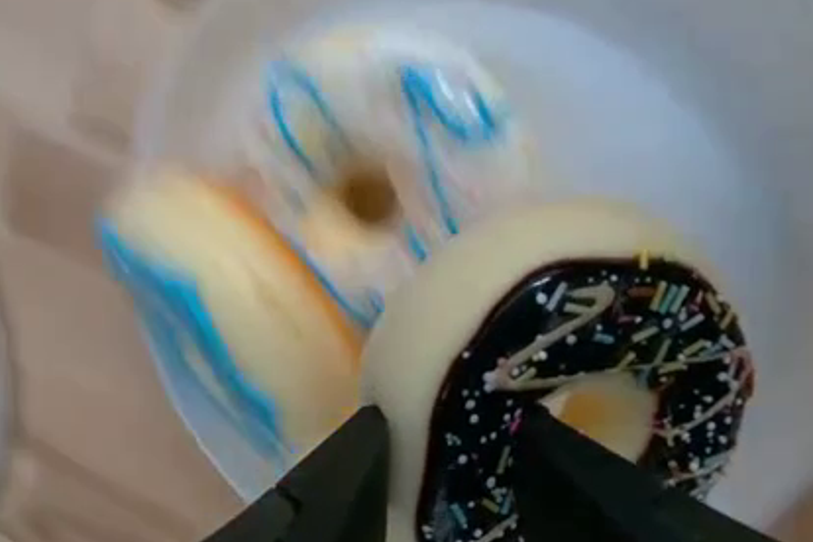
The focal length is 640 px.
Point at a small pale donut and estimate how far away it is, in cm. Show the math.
Position in the image: (381, 146)
Opposite edges: (279, 228), (476, 62)
Size in pixels = sqrt((476 - 279)^2 + (228 - 62)^2) = 258 px
Physical size ≈ 6.5 cm
Distance from the camera = focal length * physical size / size in pixels = 640 * 6.5 / 258 = 16.1 cm
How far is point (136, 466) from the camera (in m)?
0.239
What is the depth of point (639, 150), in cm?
16.3
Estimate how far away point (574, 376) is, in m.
0.112
